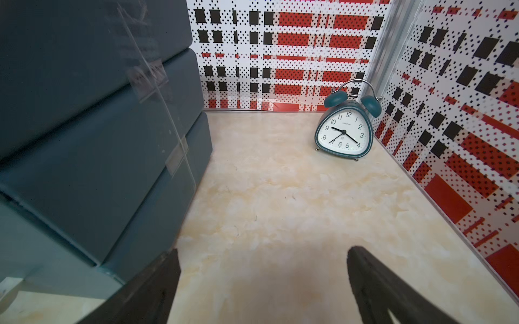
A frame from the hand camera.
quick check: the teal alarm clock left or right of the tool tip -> right
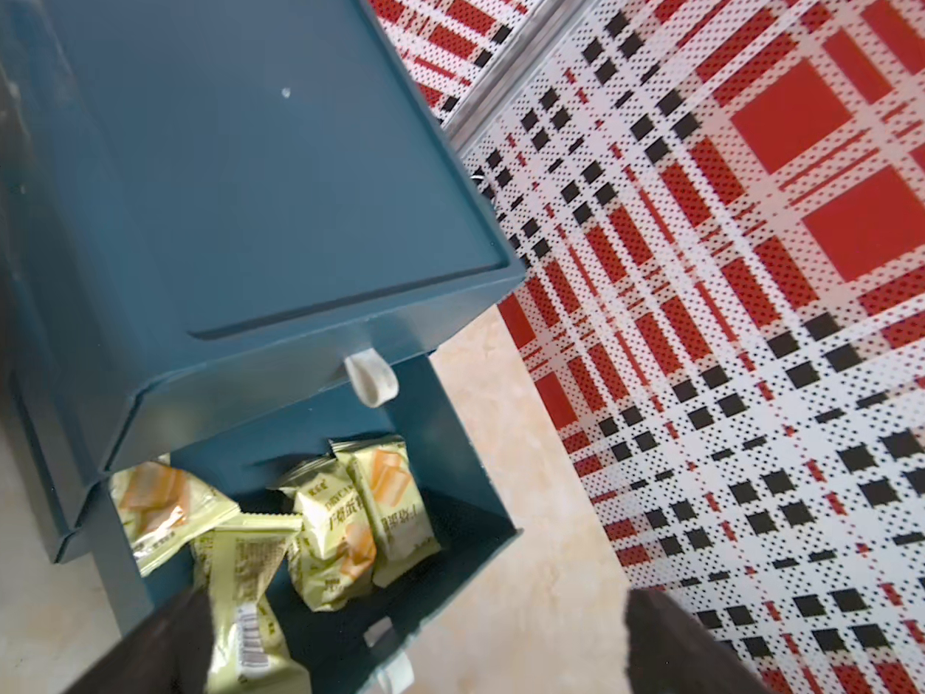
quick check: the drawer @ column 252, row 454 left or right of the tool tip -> left
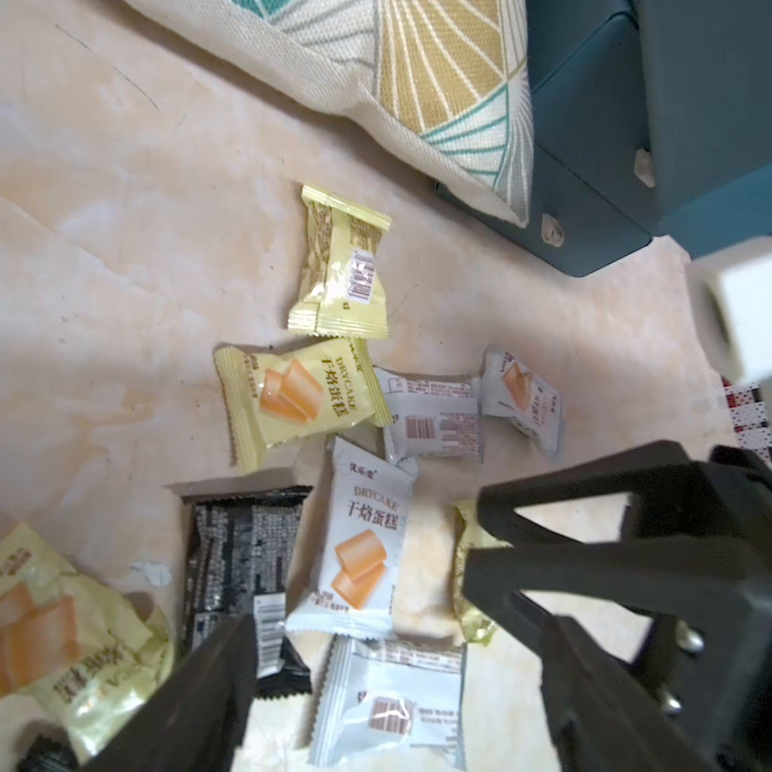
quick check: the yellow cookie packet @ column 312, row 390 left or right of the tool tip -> left
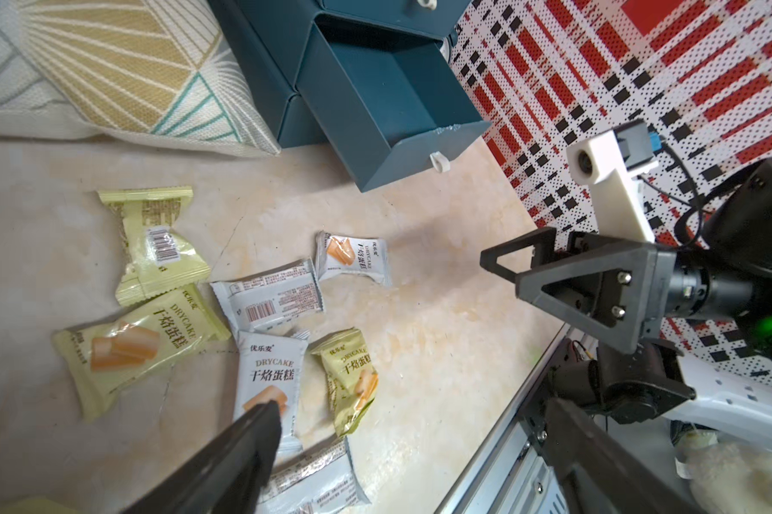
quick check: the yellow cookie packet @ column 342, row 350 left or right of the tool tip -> left
